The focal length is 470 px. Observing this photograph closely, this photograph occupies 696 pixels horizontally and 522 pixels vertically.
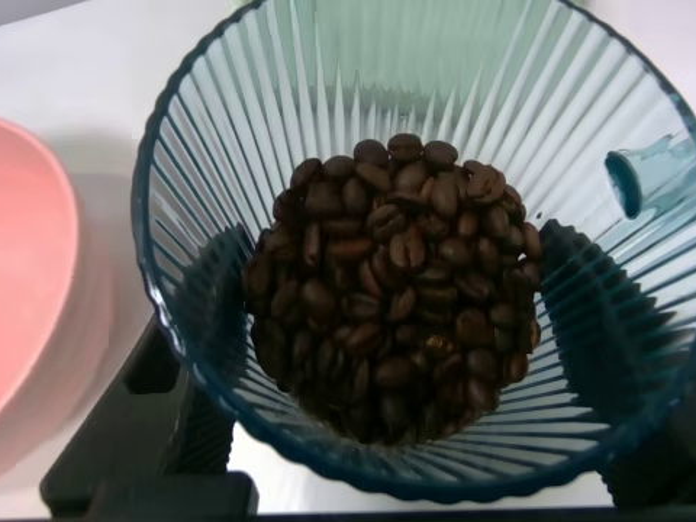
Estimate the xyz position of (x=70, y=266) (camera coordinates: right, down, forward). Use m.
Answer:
(-0.087, 0.002, 0.147)

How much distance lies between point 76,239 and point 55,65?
0.21m

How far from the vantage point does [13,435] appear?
0.461 ft

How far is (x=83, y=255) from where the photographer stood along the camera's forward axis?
0.16 metres

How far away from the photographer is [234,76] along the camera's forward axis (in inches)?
3.83

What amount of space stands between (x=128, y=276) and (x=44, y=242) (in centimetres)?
3.7

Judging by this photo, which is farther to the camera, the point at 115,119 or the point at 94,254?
the point at 115,119

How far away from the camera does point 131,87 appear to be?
0.925ft

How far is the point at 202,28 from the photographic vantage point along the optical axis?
0.993 ft

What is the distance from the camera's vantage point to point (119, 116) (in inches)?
10.69

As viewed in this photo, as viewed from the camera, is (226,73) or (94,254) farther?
(94,254)

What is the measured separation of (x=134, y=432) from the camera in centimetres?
7.0

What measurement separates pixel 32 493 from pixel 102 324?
0.08 metres

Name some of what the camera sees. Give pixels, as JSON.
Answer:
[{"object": "beans", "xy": [393, 290]}, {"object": "cup", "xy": [596, 131]}]

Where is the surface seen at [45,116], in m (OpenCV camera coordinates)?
(-0.178, -0.085, 0.275)

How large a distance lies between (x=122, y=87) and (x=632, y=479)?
12.18 inches

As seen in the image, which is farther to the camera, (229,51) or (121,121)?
(121,121)

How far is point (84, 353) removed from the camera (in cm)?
16.1
